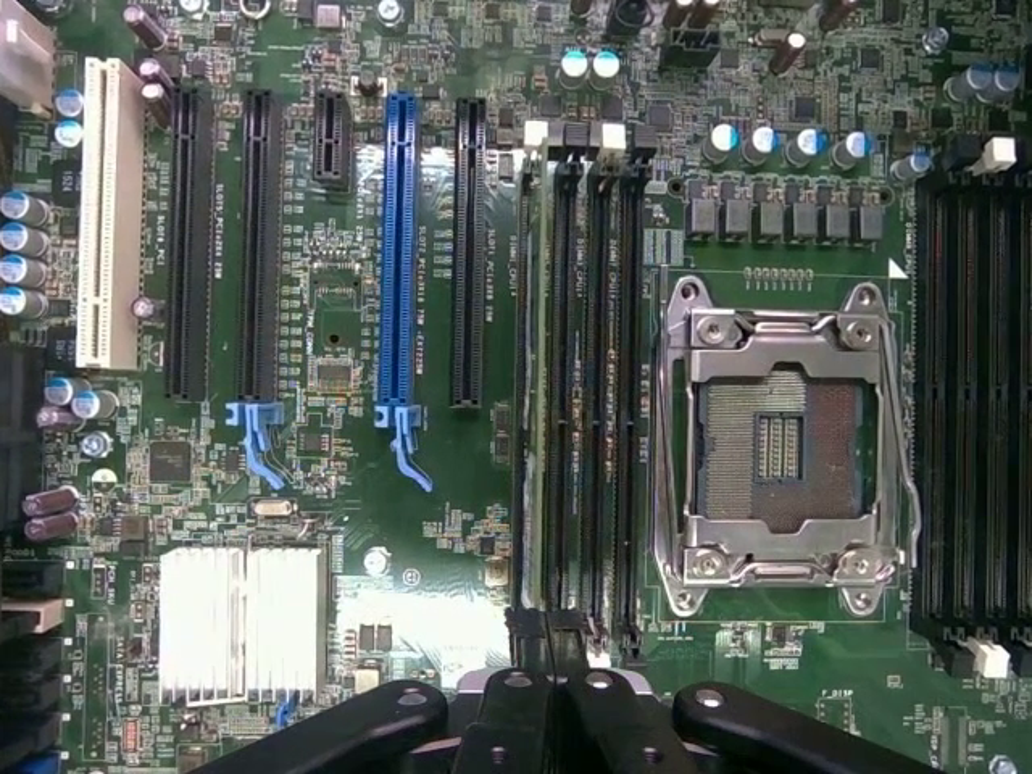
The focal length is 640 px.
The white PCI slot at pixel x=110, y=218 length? 9 cm
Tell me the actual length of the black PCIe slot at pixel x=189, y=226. 9 cm
